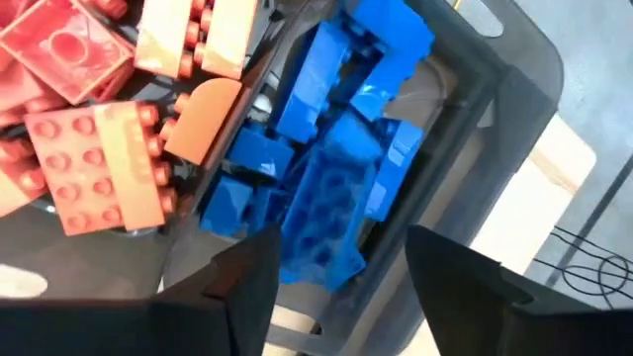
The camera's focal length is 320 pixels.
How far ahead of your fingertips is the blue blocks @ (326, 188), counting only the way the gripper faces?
7 centimeters
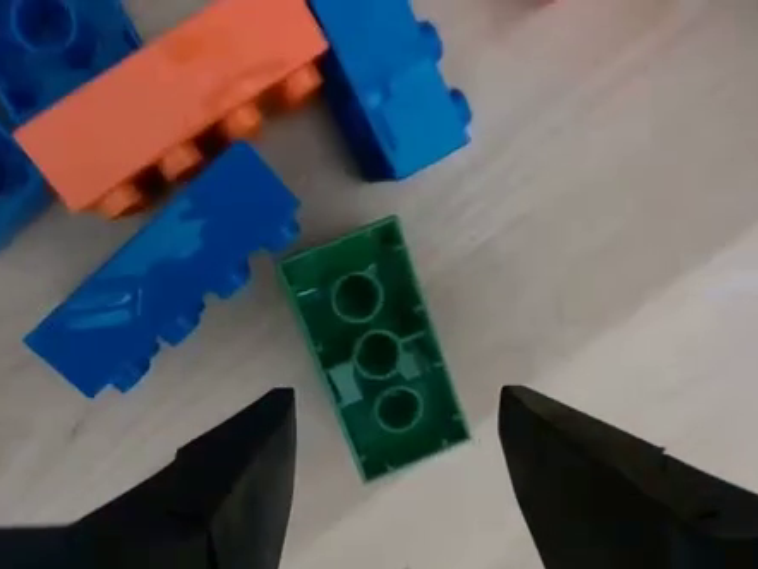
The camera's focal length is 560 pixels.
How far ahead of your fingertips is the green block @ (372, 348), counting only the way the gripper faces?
3 centimeters
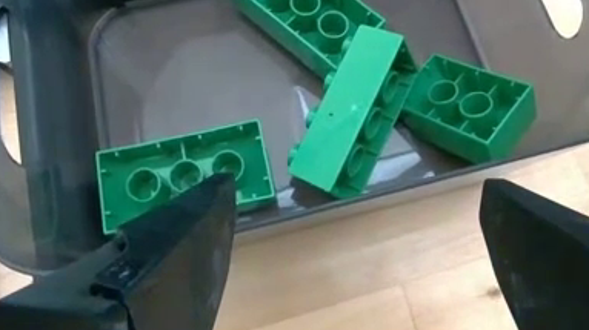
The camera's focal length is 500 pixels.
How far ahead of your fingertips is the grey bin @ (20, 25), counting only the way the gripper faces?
10 centimeters
